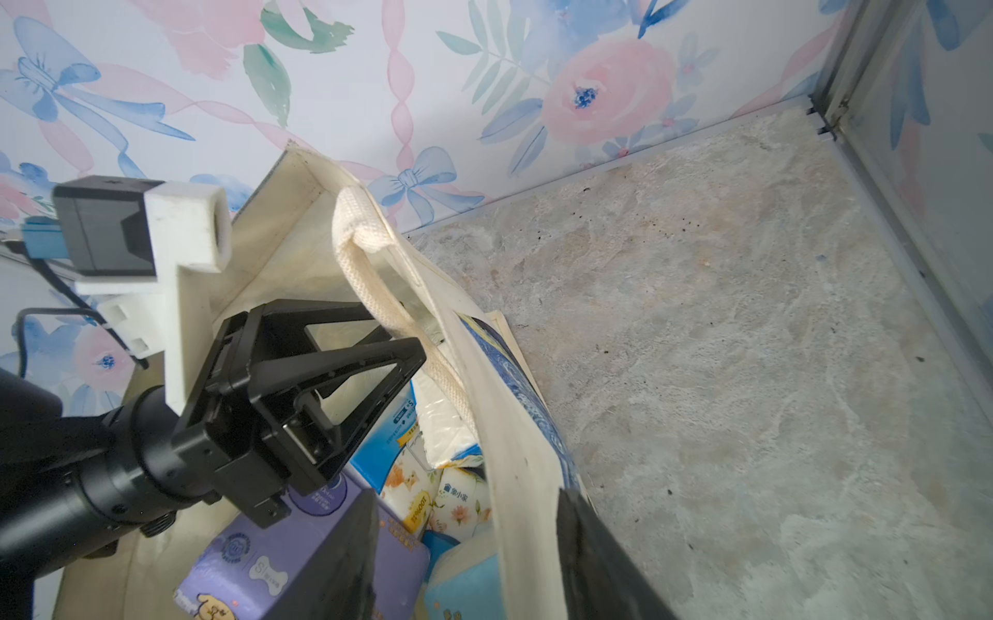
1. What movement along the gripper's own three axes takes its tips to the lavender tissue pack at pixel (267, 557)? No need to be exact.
It's 5 inches left, 5 inches down and 3 inches forward.
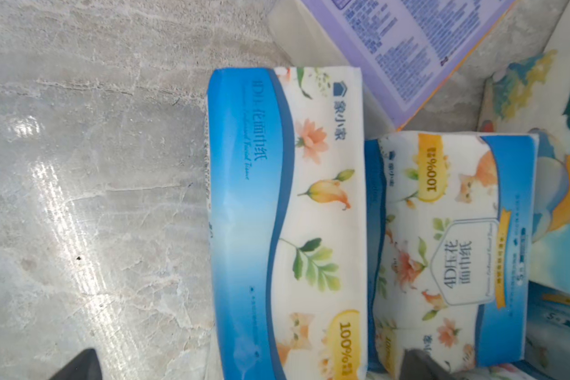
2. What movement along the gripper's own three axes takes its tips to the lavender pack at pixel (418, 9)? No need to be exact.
It's 4 inches right, 4 inches up and 5 inches forward.
